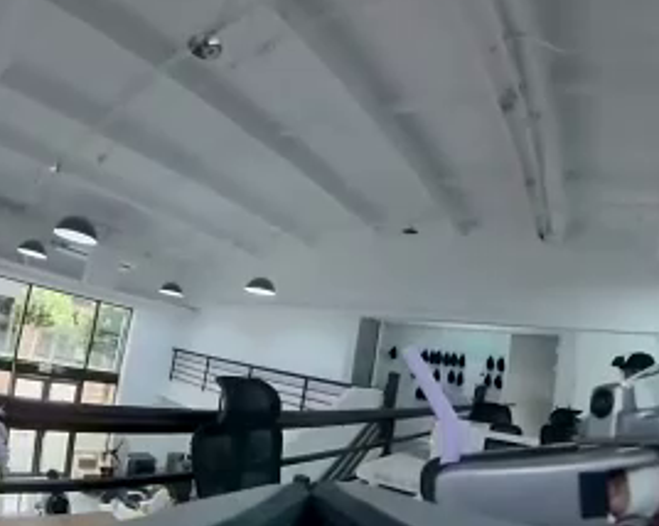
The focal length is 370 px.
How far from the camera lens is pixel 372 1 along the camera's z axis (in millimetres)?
2427

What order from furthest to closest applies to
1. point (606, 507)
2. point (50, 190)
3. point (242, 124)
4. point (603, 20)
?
point (50, 190), point (242, 124), point (603, 20), point (606, 507)

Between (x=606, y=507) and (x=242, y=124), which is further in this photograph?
(x=242, y=124)

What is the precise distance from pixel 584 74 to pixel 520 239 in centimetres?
323.6

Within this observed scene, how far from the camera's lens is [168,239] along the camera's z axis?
7.04m

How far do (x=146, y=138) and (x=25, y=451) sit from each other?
632.3cm

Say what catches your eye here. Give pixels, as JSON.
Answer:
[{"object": "straw", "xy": [448, 428]}]

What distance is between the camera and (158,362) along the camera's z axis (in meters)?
7.06

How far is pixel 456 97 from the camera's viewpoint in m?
3.25

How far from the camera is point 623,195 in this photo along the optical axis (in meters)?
3.80

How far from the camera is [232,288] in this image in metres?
7.59

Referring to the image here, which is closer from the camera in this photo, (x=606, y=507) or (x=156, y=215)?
(x=606, y=507)

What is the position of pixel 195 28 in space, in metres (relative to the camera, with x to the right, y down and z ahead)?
(-1.112, -2.045, 2.851)

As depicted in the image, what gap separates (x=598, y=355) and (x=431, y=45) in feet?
14.95

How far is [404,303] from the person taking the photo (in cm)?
601.8

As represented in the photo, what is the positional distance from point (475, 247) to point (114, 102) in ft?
17.60

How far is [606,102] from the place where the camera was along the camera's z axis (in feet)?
8.71

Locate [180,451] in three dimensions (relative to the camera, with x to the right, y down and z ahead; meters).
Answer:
(-3.436, 4.310, 7.488)
